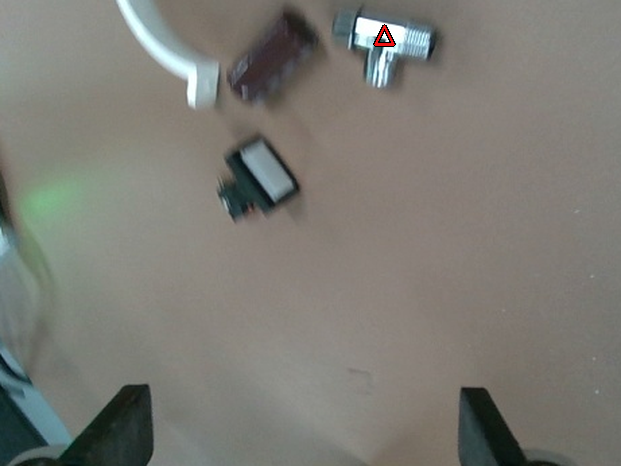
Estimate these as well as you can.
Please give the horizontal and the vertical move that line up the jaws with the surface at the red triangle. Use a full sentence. Centering the claw on the surface at the red triangle means moving it 0.036 metres right and 0.153 metres up.
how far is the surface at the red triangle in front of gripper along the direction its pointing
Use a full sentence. The approach-axis offset between the TCP and the surface at the red triangle is 0.141 metres.
